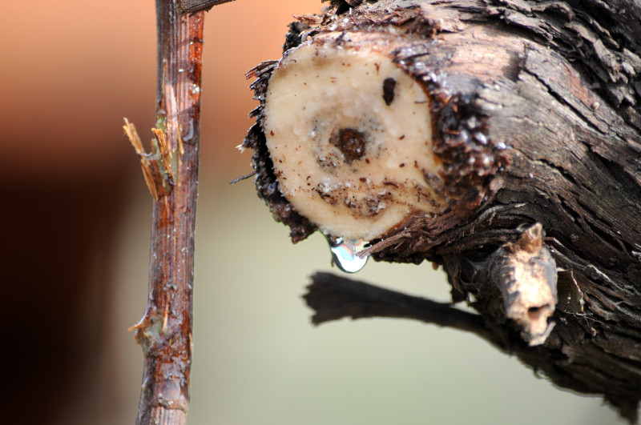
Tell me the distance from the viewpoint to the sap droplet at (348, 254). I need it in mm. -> about 115 mm
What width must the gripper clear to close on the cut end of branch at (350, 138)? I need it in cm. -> about 3.0 cm
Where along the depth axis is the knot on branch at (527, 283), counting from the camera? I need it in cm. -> about 9.4 cm
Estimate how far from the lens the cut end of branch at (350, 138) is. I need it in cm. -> about 10.2 cm
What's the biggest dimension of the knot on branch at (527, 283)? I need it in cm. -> about 1.6 cm
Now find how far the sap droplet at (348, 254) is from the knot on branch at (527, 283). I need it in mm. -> about 32 mm
